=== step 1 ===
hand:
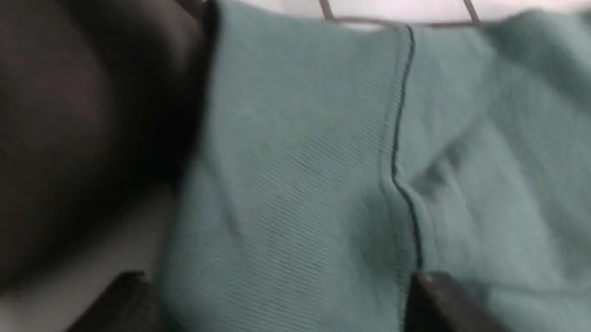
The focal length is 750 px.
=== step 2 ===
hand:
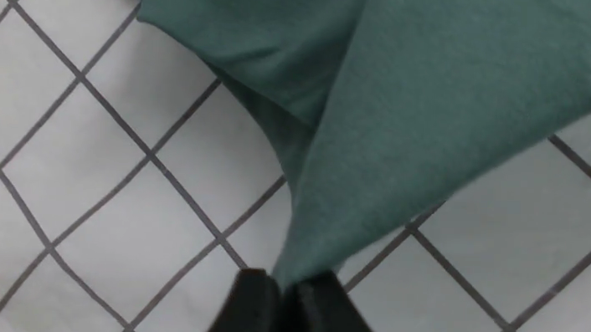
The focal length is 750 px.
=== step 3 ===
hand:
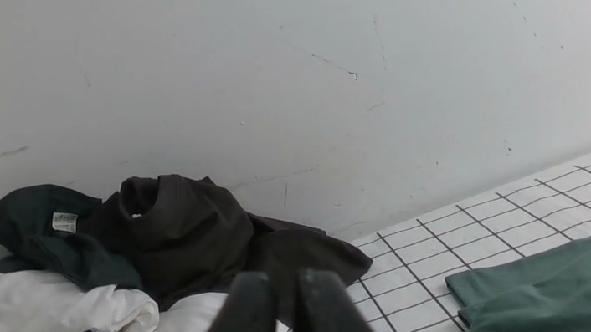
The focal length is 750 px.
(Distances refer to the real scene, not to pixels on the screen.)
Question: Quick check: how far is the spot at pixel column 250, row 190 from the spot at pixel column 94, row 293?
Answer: 235 millimeters.

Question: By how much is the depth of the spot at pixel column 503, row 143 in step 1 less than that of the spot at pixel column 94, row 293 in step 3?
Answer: 468 millimeters.

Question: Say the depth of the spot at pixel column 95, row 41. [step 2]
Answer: 261 millimeters.

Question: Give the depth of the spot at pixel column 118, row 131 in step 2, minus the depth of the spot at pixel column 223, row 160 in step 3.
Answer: -570 millimeters.

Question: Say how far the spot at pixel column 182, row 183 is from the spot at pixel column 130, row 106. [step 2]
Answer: 33 millimeters.

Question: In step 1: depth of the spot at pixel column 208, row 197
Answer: 161 millimeters.

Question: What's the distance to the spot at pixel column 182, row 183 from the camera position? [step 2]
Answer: 253 millimeters.

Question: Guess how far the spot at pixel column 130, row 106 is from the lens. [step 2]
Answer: 258 millimeters.

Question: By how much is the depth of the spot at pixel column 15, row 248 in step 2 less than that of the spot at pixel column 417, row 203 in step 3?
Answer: 635 millimeters.

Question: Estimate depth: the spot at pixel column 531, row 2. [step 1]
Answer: 240 millimeters.

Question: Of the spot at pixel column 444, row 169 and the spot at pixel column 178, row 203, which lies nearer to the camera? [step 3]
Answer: The spot at pixel column 178, row 203.

